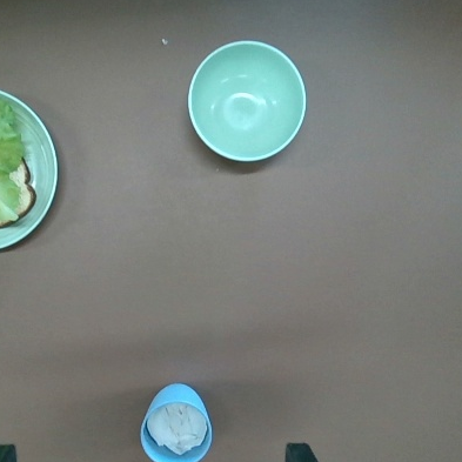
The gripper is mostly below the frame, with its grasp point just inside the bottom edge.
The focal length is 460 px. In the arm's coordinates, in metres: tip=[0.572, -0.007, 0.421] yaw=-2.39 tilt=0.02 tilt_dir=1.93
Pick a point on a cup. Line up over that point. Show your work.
Cup: pixel (175, 393)
Spot straight below the gripper: (176, 293)
Gap right in the picture ≈ -0.002 m
Gap up in the picture ≈ -0.110 m
Picture right, in the arm's axes = (cos(yaw), sin(yaw)) = (cos(-2.39), sin(-2.39)) = (-0.731, -0.683)
Picture up, in the arm's axes = (-sin(yaw), cos(yaw)) = (0.683, -0.731)
Move = gap right × picture right + gap up × picture up = -0.002 × (-0.731, -0.683) + (-0.110) × (0.683, -0.731) = (-0.074, 0.082) m
Goal = tip + move = (0.572, -0.007) + (-0.074, 0.082) = (0.498, 0.075) m
Length of the move = √((-0.074)² + 0.082²) = 0.110 m
Already lined up (within 0.02 m)? 0.110 ≥ 0.02, so no
